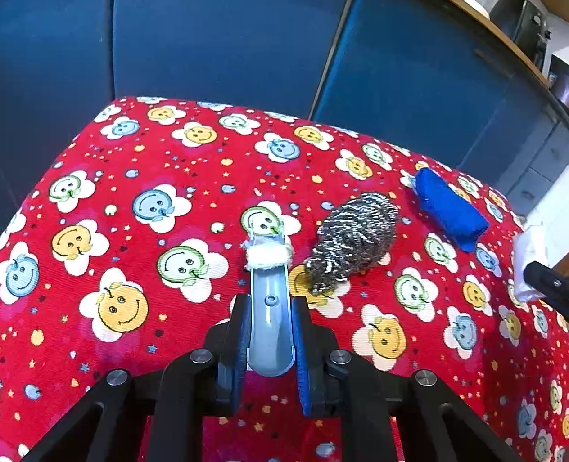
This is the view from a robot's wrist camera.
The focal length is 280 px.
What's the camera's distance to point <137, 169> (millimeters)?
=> Around 183 millimeters.
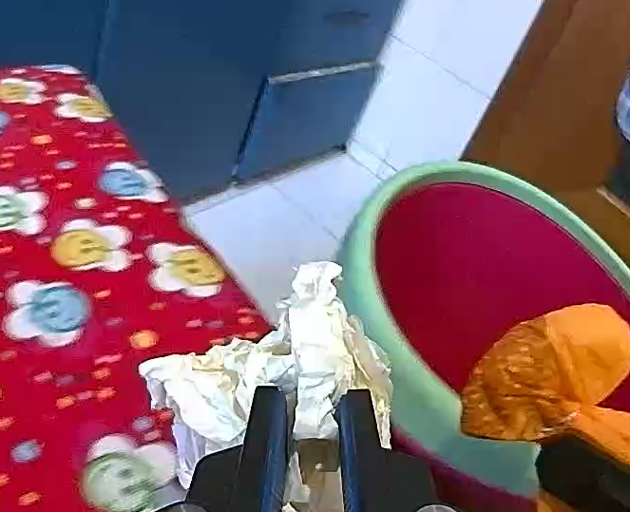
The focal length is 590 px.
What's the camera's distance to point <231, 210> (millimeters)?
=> Around 1209 millimeters.
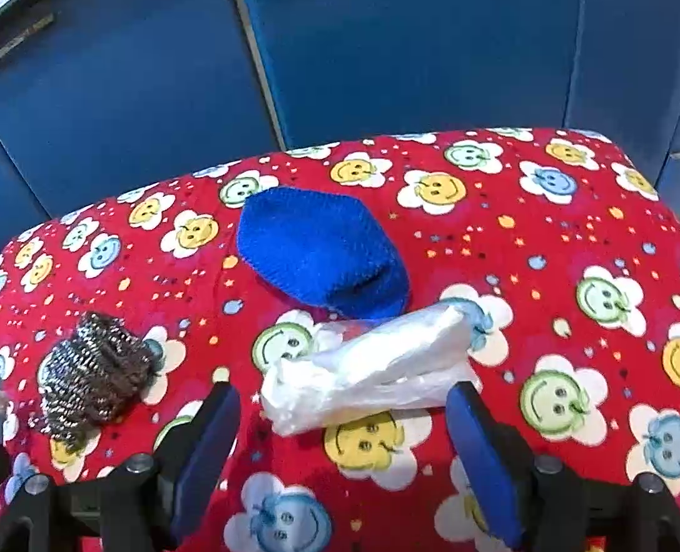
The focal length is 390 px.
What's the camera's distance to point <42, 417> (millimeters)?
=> Around 129 millimeters.
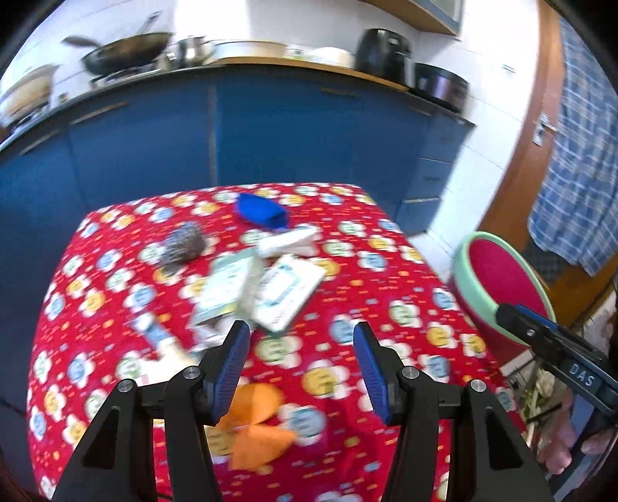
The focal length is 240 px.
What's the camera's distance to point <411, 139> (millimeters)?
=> Around 806 millimeters.
